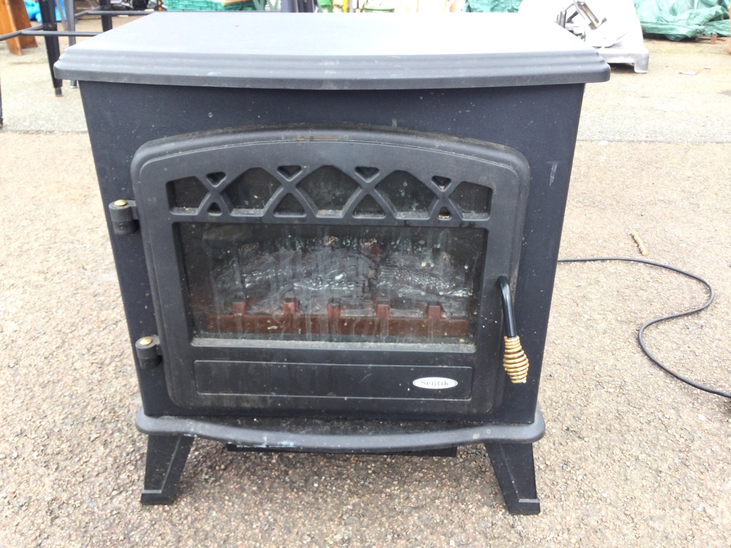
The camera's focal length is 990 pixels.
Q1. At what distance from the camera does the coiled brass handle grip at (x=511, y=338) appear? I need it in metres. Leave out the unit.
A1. 0.999

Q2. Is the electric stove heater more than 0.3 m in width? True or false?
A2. True

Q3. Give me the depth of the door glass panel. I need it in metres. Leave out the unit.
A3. 1.081

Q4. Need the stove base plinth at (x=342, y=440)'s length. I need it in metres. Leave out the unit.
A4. 0.445

